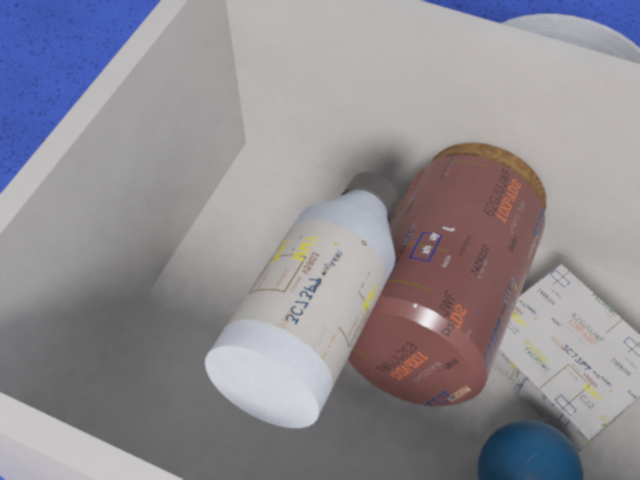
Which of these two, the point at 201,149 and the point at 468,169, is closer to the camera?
the point at 468,169

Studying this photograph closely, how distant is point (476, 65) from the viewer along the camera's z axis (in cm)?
43.7

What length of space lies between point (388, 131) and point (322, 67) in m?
0.062

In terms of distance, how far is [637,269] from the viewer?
1.699 ft

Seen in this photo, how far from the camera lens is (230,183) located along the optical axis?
576mm

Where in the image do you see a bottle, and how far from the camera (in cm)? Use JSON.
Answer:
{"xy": [308, 306], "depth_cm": 34.1}

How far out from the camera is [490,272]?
41.8 centimetres

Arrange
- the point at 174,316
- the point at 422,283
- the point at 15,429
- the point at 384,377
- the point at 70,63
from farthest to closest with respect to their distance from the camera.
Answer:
the point at 70,63 > the point at 174,316 > the point at 384,377 > the point at 422,283 > the point at 15,429

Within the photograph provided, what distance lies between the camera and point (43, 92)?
631mm

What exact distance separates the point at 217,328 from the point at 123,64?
0.608 feet

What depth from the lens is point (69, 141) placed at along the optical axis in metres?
0.382

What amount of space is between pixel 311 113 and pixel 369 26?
0.327ft

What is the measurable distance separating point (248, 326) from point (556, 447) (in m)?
0.189

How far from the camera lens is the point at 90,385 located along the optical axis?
0.491m

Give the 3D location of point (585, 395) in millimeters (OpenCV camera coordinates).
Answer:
(155, 91, 454)

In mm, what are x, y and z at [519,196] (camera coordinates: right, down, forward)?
(117, -26, 456)

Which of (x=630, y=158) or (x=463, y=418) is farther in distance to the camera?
(x=463, y=418)

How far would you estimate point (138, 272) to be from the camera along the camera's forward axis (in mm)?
501
